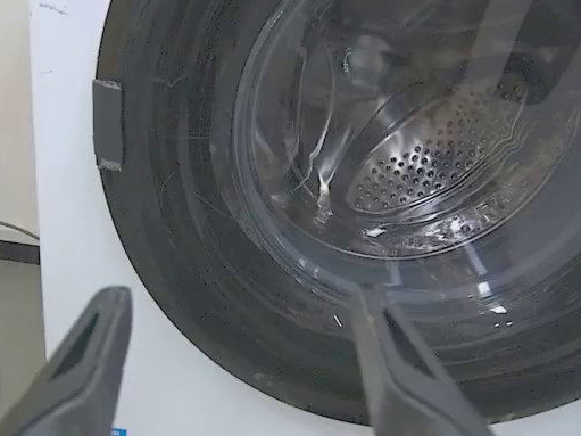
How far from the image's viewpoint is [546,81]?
0.445 meters

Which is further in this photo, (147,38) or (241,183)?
(241,183)

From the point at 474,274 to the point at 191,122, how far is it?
0.931 ft

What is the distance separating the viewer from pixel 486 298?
1.646 ft

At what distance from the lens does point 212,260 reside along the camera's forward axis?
44.8cm

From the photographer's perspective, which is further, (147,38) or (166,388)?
(166,388)

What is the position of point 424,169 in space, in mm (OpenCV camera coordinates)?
(113, -40, 490)

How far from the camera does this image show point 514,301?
48.8cm

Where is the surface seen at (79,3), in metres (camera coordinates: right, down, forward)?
(-0.149, -0.150, 0.394)

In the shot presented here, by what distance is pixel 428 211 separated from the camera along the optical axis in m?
0.503

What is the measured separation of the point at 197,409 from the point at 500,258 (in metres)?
0.323

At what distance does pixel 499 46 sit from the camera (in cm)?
43.5

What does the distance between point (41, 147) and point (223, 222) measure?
15.5 cm

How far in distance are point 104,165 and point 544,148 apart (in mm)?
348

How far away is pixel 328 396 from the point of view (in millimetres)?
492

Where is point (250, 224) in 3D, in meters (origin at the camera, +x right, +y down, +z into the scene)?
(-0.035, 0.007, 0.475)

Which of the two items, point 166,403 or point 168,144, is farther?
point 166,403

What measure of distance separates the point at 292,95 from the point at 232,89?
5.2 cm

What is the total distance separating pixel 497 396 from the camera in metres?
0.480

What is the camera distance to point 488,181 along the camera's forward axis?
491mm

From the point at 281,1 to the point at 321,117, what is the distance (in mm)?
100
